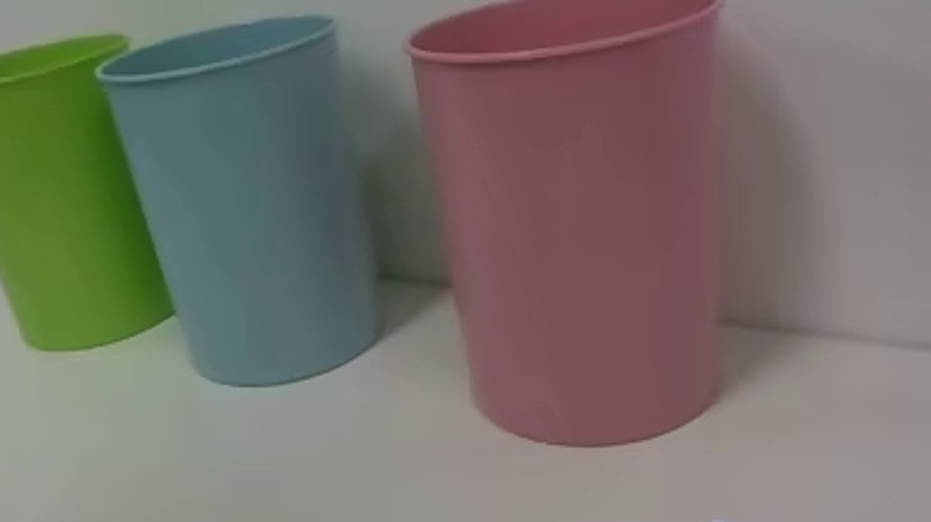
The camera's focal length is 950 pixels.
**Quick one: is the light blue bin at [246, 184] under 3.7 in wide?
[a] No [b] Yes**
a

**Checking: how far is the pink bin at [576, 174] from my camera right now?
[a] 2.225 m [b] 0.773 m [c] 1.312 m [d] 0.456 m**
d

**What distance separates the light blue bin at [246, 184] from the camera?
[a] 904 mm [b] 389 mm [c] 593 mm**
c

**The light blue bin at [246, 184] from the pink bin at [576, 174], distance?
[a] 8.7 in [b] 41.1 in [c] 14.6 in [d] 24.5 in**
a

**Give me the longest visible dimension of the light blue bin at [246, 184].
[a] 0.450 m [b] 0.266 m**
b

